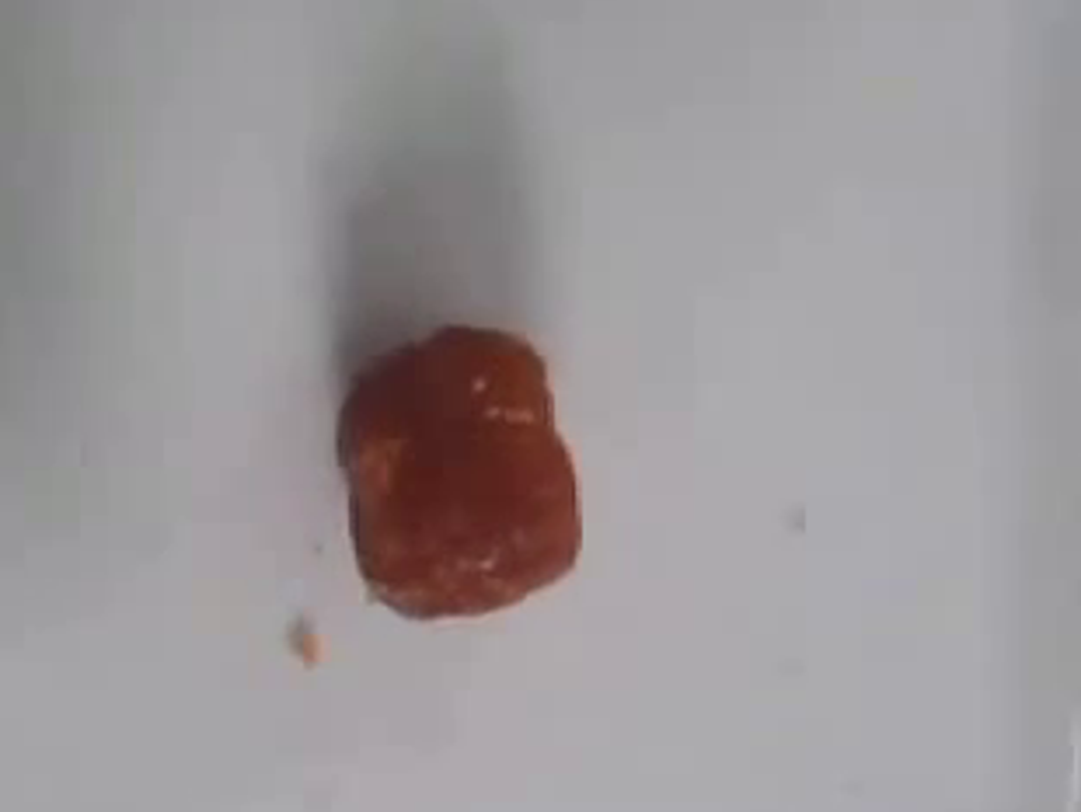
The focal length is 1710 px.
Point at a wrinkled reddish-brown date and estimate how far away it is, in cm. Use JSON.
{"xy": [451, 447], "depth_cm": 13.9}
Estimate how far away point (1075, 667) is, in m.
0.18
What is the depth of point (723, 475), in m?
0.17
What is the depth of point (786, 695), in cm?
17.2
